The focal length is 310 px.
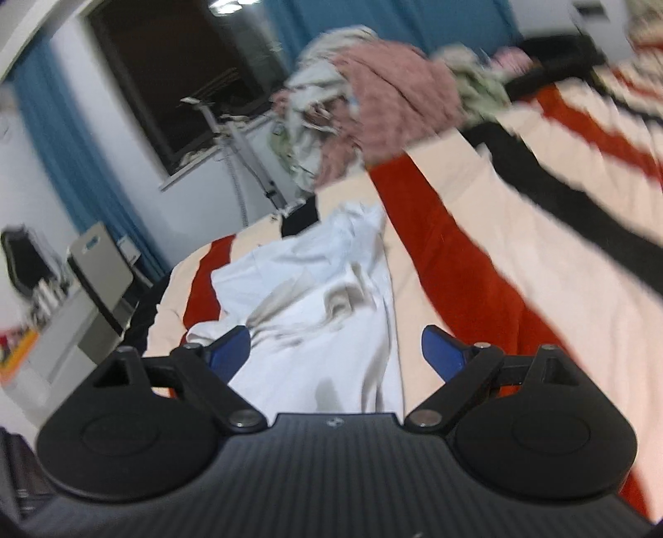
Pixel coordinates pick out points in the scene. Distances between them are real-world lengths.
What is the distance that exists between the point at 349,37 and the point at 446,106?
1.657ft

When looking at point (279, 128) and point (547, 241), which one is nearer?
point (547, 241)

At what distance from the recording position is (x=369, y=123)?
3.264 feet

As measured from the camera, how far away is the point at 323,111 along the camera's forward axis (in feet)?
3.522

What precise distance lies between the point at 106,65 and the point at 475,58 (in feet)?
7.034

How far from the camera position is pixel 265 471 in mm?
43

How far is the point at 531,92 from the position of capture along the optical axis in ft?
2.825

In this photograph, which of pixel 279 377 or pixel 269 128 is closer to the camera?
pixel 279 377

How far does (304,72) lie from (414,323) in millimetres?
1190

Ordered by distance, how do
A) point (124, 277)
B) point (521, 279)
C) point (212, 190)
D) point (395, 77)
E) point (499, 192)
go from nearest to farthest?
point (521, 279), point (499, 192), point (395, 77), point (124, 277), point (212, 190)

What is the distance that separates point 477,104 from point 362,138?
0.517 metres

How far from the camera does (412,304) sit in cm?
30.5

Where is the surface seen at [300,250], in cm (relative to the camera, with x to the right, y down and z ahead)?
(-5.3, -0.8, 44.1)

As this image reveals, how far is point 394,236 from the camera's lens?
0.420 m

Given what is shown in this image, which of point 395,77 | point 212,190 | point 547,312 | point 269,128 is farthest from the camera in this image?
point 212,190

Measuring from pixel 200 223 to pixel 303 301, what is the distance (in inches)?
64.98

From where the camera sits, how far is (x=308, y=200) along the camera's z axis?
62.2 centimetres

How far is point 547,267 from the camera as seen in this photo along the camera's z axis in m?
0.266

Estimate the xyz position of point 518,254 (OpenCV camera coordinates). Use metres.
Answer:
(0.202, -0.002, 0.301)

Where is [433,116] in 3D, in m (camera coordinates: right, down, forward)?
(0.357, -0.516, 1.016)

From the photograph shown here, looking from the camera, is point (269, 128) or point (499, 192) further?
point (269, 128)

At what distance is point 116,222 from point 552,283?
6.758ft

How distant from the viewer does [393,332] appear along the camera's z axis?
0.919ft
